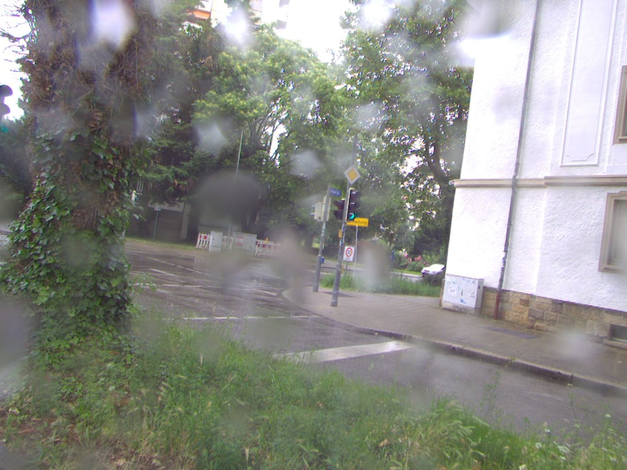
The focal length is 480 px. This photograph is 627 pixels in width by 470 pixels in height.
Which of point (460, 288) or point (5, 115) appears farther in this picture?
point (460, 288)

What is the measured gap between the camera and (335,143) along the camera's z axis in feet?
120

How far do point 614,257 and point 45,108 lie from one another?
107 feet

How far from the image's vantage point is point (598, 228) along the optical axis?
1121 centimetres

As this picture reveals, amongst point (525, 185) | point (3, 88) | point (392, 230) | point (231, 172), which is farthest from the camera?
point (392, 230)

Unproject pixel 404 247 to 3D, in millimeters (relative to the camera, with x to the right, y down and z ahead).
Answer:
(12147, 1570, 62648)

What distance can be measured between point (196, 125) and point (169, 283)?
22649 mm

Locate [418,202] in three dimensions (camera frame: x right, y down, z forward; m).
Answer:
(5.50, -1.61, 24.73)

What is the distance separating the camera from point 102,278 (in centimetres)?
442

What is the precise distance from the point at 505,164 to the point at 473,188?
3.84 ft

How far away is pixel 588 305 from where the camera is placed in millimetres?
11111

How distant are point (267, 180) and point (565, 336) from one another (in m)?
25.0

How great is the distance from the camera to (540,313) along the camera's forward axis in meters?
12.0

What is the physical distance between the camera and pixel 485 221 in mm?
13894

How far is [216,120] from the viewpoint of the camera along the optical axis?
3272cm

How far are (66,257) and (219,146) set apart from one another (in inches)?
1317

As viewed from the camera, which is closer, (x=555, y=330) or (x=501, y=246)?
(x=555, y=330)

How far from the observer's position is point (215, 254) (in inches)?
1259

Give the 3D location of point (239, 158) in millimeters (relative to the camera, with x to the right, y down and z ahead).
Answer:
(-5014, -5004, 33172)

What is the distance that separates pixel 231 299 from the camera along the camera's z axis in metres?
12.0

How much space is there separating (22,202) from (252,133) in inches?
801

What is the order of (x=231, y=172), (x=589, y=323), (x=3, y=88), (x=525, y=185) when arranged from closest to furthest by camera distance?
(x=3, y=88)
(x=589, y=323)
(x=525, y=185)
(x=231, y=172)

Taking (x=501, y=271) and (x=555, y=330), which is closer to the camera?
(x=555, y=330)
